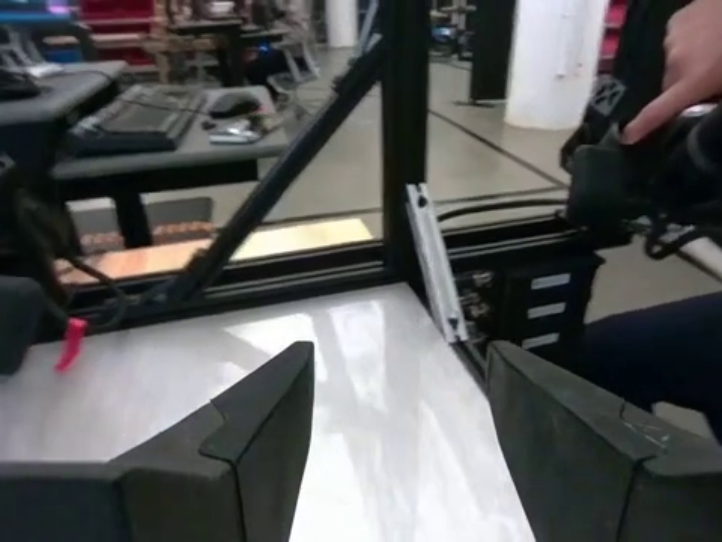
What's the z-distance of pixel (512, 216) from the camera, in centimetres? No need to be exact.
63 centimetres.
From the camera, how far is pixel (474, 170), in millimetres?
3044 millimetres.
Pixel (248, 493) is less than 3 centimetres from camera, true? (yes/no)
No.
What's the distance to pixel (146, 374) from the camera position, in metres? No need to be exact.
0.40 metres.
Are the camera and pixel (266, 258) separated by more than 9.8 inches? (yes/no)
Yes.
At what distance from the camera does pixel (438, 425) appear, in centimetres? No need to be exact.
34 centimetres.
